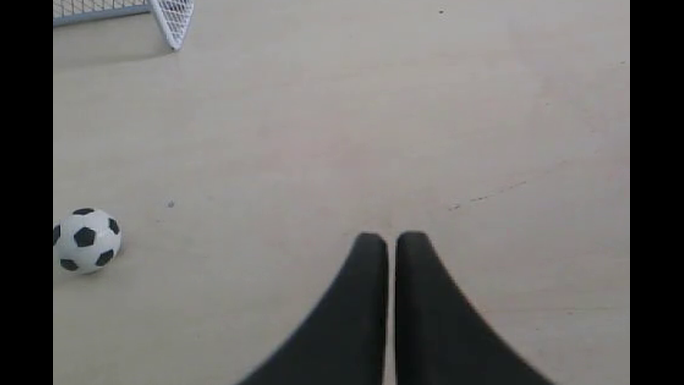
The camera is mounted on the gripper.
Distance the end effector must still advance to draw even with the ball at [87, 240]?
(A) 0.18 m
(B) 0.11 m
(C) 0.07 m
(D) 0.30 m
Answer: (A)
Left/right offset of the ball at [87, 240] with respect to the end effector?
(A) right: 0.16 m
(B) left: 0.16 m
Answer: (B)
